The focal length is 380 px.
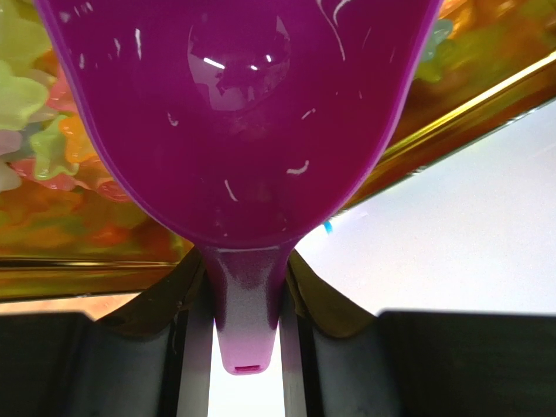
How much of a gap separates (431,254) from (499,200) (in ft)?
0.233

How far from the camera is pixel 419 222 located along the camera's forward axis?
35.9 centimetres

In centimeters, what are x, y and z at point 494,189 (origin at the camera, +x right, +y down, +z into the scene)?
(18.0, -1.6, 32.7)

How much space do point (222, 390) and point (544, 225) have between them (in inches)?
15.37

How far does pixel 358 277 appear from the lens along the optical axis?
387mm

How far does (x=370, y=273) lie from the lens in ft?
1.248

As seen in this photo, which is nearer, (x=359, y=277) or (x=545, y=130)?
(x=545, y=130)

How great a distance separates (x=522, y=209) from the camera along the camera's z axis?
1.035ft

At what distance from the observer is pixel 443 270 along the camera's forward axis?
345 millimetres

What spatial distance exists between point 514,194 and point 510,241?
0.125 feet

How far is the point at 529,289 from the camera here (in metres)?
0.310

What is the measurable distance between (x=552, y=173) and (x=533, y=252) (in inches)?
2.47

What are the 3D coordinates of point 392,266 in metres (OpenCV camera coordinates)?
(0.108, 0.056, 0.370)

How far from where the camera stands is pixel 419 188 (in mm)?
360

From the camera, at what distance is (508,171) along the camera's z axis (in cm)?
32.2

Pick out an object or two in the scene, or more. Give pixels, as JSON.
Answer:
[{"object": "purple scoop", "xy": [239, 110]}]
